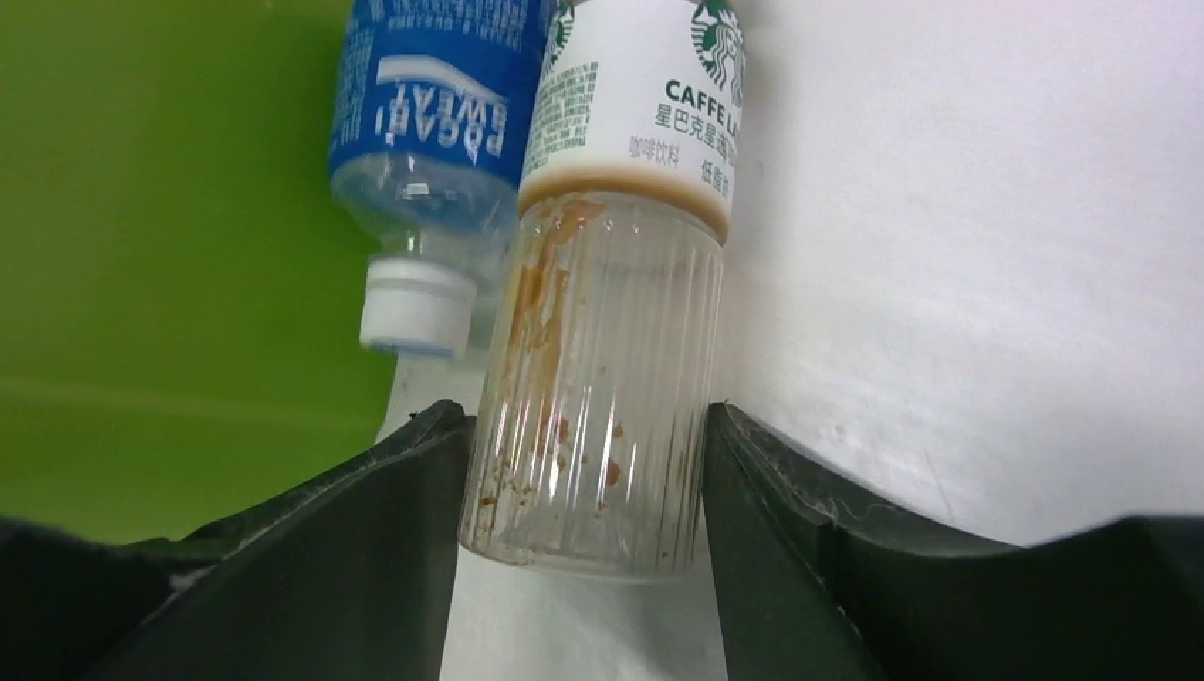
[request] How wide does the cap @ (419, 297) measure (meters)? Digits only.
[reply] 0.028
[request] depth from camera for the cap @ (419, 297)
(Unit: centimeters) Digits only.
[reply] 16.4
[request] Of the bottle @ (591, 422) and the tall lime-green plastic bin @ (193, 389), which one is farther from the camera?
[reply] tall lime-green plastic bin
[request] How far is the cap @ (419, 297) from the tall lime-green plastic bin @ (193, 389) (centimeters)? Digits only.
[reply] 6.8
